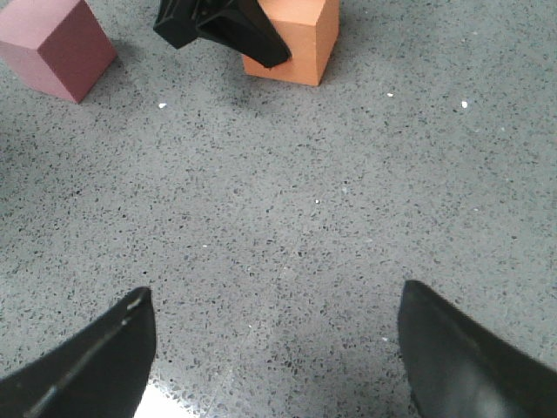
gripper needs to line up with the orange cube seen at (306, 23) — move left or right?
right
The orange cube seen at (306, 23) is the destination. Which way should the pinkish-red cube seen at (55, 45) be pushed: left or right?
right
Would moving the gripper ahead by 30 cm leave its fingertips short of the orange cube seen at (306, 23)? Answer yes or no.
no
